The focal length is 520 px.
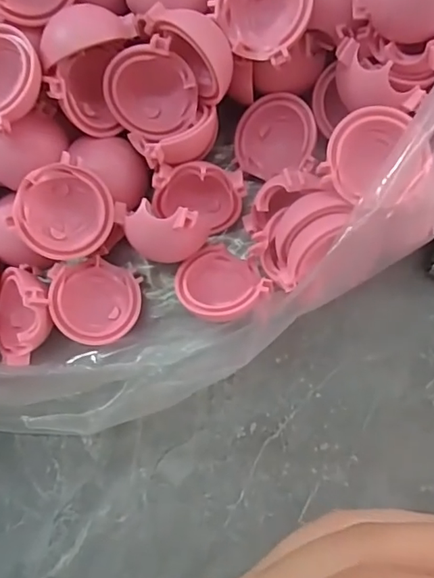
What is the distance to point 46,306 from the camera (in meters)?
0.170

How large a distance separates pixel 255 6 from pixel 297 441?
14.5 cm

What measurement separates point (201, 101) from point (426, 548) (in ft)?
0.472

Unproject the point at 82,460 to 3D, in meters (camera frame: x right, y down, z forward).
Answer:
(-0.048, 0.061, 0.185)

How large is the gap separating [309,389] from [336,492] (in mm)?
37

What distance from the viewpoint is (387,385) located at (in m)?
0.183

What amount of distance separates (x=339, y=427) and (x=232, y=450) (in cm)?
3.9

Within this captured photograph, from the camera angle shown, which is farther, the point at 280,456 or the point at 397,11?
the point at 280,456

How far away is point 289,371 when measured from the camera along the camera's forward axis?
0.186 metres

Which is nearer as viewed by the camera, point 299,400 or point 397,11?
point 397,11

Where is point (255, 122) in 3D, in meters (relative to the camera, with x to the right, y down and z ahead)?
(0.014, -0.059, 0.185)

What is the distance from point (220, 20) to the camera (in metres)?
0.162

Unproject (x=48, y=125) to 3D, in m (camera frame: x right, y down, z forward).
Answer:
(-0.056, -0.055, 0.175)

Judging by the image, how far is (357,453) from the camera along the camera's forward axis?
0.181 m

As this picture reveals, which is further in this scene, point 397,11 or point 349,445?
point 349,445

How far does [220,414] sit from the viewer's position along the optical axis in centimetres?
18.5

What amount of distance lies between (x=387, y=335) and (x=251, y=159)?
0.080 metres

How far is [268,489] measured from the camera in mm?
181

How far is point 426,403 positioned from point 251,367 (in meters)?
0.063

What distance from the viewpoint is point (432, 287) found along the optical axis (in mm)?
187

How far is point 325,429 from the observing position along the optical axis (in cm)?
18.3
